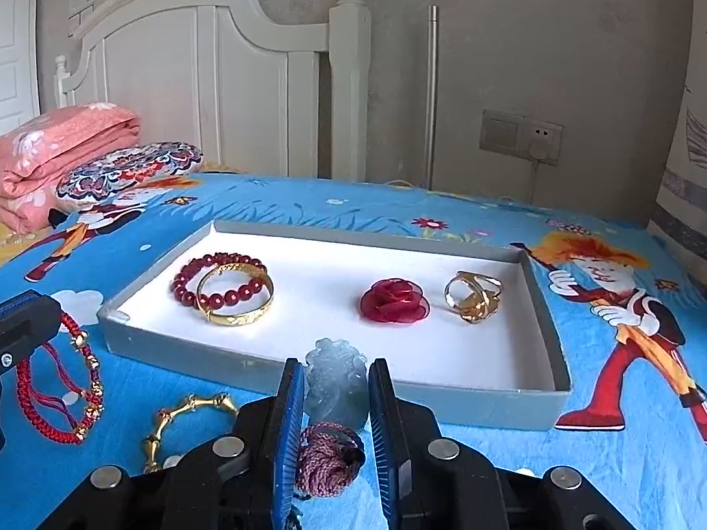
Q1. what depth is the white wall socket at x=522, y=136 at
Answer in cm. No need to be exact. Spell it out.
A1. Seventy-four centimetres

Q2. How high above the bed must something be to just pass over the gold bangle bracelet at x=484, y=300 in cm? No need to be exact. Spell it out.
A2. Four centimetres

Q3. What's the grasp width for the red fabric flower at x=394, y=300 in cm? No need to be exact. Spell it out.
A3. Three centimetres

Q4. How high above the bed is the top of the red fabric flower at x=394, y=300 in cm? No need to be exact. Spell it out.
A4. Three centimetres

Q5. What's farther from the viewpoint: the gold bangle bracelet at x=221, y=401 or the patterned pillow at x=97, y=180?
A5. The patterned pillow

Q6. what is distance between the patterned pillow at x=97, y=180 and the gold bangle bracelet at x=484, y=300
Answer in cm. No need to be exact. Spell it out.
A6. Eighty centimetres

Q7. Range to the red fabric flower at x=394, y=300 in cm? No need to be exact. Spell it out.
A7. Twenty-seven centimetres

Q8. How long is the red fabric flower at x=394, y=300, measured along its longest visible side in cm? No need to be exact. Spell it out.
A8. Five centimetres

